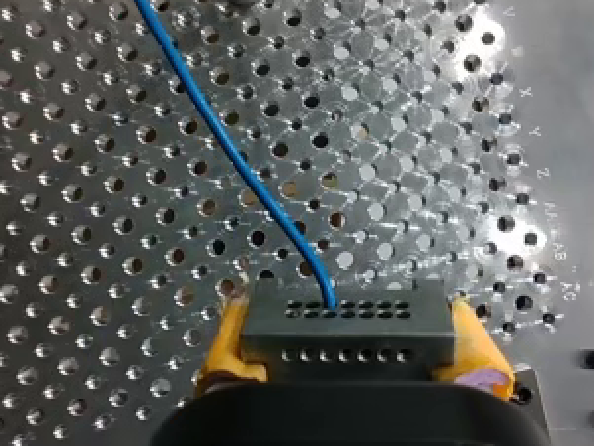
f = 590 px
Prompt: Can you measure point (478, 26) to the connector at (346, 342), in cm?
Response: 22.8 centimetres or so.

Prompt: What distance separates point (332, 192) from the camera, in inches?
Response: 11.3 inches or so.

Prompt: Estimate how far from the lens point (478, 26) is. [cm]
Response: Around 28.7 centimetres.

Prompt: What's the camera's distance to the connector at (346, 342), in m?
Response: Around 0.109 metres.

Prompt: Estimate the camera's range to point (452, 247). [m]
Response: Looks like 0.285 metres.

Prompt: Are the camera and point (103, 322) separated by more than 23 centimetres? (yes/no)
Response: yes

